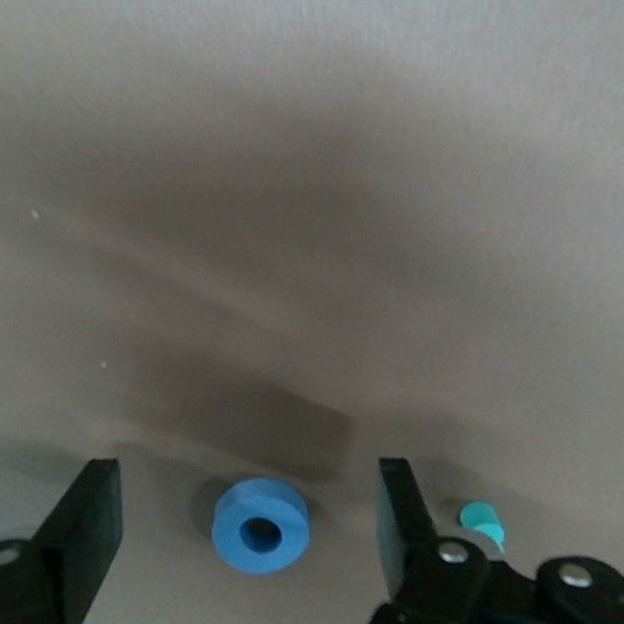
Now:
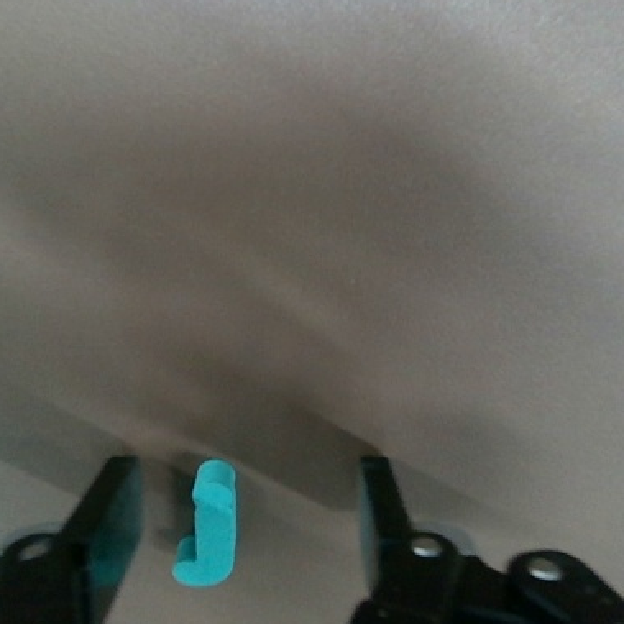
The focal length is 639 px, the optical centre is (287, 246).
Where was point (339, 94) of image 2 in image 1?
[599, 173]
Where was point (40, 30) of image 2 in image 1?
[340, 141]
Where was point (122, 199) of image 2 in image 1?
[403, 279]
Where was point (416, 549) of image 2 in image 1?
on the gripper
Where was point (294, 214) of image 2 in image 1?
[556, 278]
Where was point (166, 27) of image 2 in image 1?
[452, 129]
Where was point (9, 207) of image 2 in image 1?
[300, 296]
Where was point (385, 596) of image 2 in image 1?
on the gripper
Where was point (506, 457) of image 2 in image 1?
out of view
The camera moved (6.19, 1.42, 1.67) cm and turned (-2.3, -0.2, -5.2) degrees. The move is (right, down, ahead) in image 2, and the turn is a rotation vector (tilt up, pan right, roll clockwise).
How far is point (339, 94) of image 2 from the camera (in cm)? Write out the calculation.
In image 1: (599, 173)
Lens distortion: small
Without the rotation = (599, 173) rotated by (2.3, 0.2, 5.2) degrees = (610, 176)
Disparity in x = 610 - 339 = 271 px
Pixels from centre = 610 - 287 = 323 px
Depth = (focal length × move right - pixels from centre × move ahead) / disparity = (639 × 6.19 - 323 × 1.67) / 271 = (3955.41 - 539.41) / 271 = 3416 / 271 = 12.6 cm
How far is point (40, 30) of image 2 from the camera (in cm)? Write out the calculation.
In image 1: (340, 141)
Lens distortion: small
Without the rotation = (340, 141) rotated by (2.3, 0.2, 5.2) degrees = (353, 120)
Disparity in x = 353 - 40 = 313 px
Pixels from centre = 353 - 287 = 66 px
Depth = (focal length × move right - pixels from centre × move ahead) / disparity = (639 × 6.19 - 66 × 1.67) / 313 = (3955.41 - 110.22) / 313 = 3845.19 / 313 = 12.3 cm
